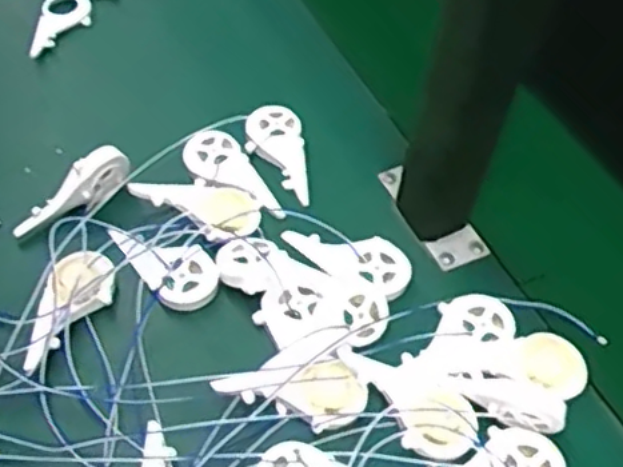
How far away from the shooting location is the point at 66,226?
53.1cm

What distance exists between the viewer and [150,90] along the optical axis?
73.2cm

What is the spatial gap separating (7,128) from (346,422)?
0.413 meters

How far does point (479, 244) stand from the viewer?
57.7 centimetres

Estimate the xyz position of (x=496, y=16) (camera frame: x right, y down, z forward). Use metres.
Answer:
(0.103, -0.120, 0.436)

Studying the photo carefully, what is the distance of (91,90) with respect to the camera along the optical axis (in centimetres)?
71.4

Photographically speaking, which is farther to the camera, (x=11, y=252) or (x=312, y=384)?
(x=11, y=252)

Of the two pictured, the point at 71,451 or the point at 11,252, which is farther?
the point at 11,252

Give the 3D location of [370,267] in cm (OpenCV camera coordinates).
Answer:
(4.1, 2.4, 54.6)

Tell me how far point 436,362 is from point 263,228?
159 mm

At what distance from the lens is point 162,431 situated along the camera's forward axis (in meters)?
0.461

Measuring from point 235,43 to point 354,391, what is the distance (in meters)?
0.401

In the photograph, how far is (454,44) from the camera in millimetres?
456

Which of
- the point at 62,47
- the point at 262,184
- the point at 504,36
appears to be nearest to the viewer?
the point at 504,36

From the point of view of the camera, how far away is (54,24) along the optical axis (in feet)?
2.312

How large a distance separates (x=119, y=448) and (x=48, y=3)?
0.449 m

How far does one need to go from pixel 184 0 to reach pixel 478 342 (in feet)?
1.471

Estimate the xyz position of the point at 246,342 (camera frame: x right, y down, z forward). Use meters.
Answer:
(-0.044, 0.072, 0.518)

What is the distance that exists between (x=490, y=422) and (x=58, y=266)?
305 millimetres

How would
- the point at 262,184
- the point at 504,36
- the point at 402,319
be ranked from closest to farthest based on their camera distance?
the point at 504,36 → the point at 402,319 → the point at 262,184

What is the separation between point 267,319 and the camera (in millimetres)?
522

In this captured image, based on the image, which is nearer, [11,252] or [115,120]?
[11,252]

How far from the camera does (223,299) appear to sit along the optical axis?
0.535m
